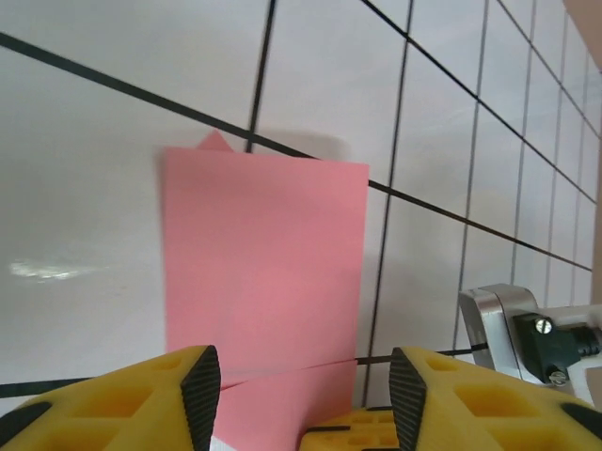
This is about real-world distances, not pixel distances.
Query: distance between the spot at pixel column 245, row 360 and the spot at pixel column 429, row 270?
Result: That's roughly 14.9 cm.
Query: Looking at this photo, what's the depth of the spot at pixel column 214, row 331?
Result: I'd estimate 15.1 cm.
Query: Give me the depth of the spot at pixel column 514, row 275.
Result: 35.0 cm or so.
